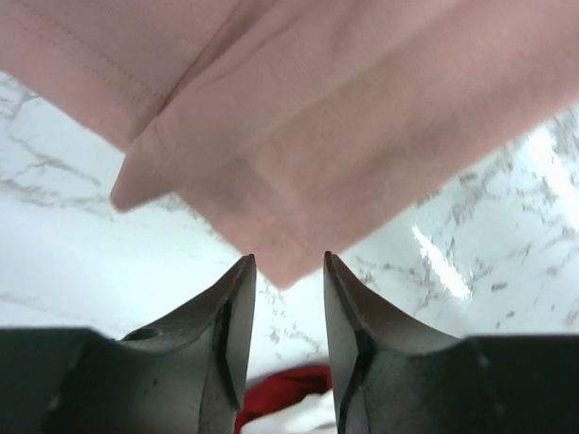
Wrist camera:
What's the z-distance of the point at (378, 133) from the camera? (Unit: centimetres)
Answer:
about 15.8 cm
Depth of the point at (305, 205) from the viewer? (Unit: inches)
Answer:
about 7.0 in
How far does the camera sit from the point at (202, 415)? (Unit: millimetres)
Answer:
about 66 mm
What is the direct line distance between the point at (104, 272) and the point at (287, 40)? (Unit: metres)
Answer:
about 0.155 m
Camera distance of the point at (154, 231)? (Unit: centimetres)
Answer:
about 18.4 cm
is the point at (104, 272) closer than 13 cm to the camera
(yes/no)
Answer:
no
